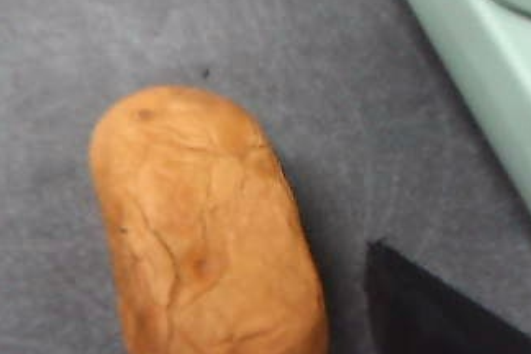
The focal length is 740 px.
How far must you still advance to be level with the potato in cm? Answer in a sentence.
The gripper's remaining advance to be level with the potato is 3.2 centimetres.
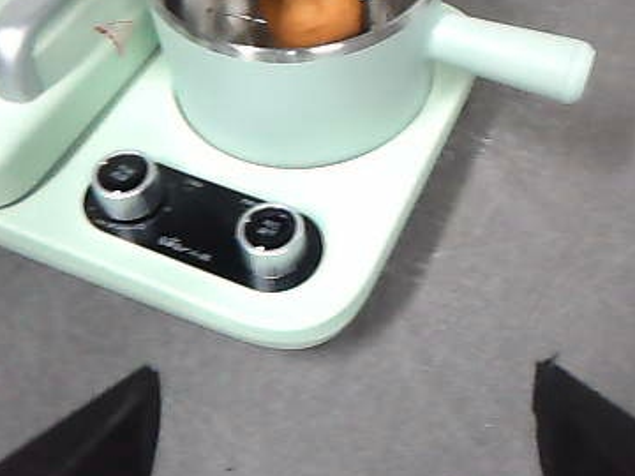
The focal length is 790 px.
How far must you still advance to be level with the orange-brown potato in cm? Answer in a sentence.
The gripper's remaining advance to be level with the orange-brown potato is 30.5 centimetres.
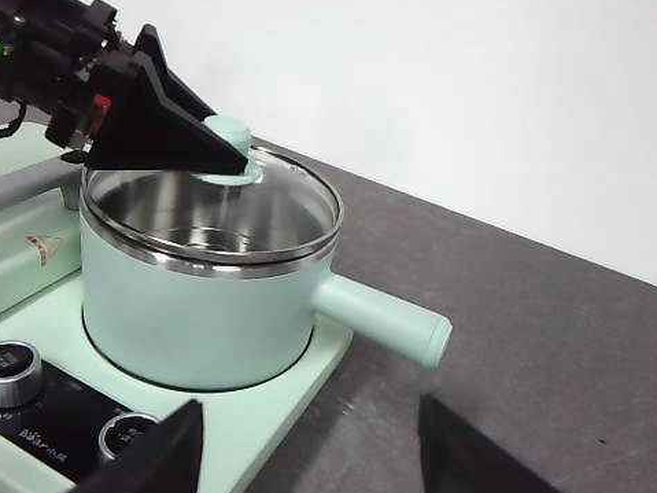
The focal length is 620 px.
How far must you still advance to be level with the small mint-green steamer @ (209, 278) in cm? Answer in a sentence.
The gripper's remaining advance to be level with the small mint-green steamer is 19.1 centimetres.
